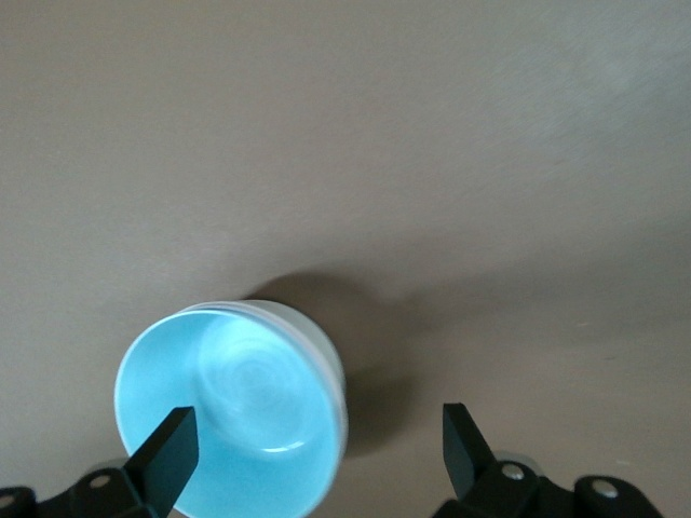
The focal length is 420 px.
At what distance from the camera does the point at (592, 484) appear? Tell me briefly. Answer: Looks like 9.6 centimetres.
Along the viewing direction, how far away is the point at (510, 277)? Answer in a sentence. Answer: The point at (510, 277) sits about 21.8 centimetres away.
Distance between the point at (510, 277) and the point at (496, 82) please
Answer in a sentence. Answer: That's roughly 9.9 centimetres.
What's the range from the camera to the point at (286, 165)? Tell me briefly. Answer: 23.6 centimetres.
Is it the point at (496, 82) or the point at (387, 407) that's closer to the camera? Tell me briefly. Answer: Looks like the point at (496, 82).
How far from the camera would you say the point at (390, 410) is? Tell me briefly. Answer: Roughly 24.3 centimetres.
